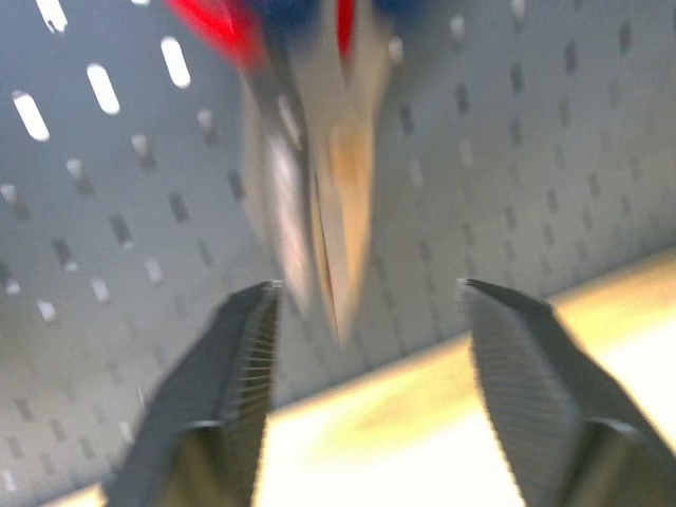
**Please give distance of the point at 40,335 from the point at 372,379. (in metres) Round it. Answer in a sentence.**
A straight line from the point at 40,335 to the point at 372,379 would be 0.17 m long.

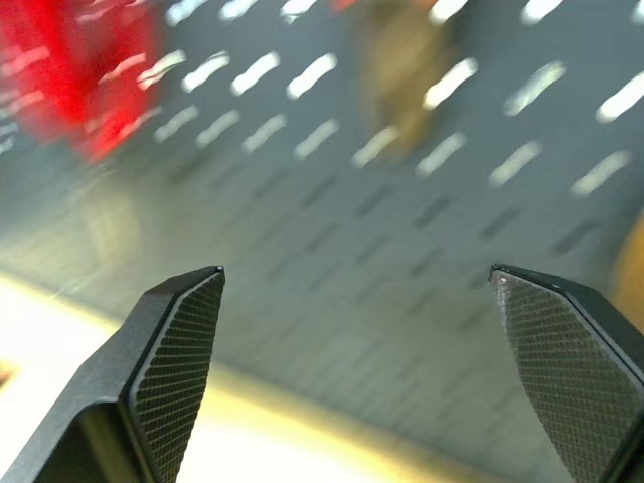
**Please give distance of the point at 362,179 from the point at 380,336. (in metres) Round it. Answer in a sentence.**
A straight line from the point at 362,179 to the point at 380,336 would be 0.09 m long.

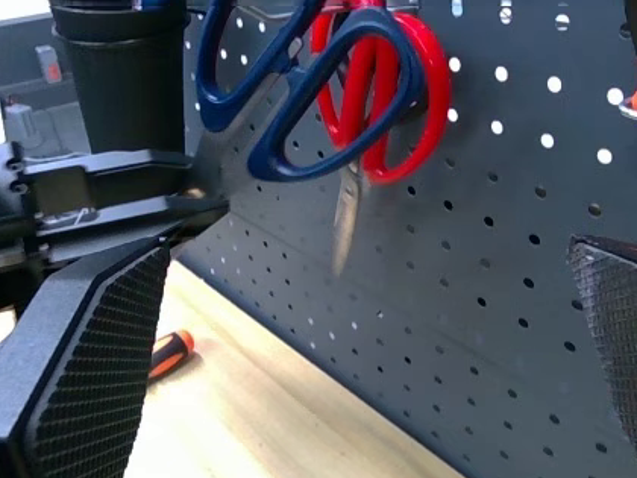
**Please give distance of the point at 202,50 from the point at 46,459. (in metres) Round it. Answer in a sentence.**
A straight line from the point at 202,50 to the point at 46,459 would be 0.18 m long.

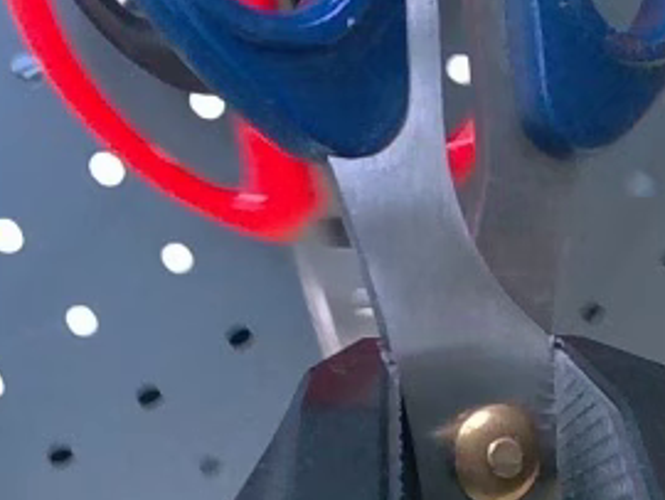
**Please give distance of the point at 397,311 from the point at 149,407. (in metres) Round it. Answer in a sentence.**
A straight line from the point at 397,311 to the point at 149,407 would be 0.13 m long.

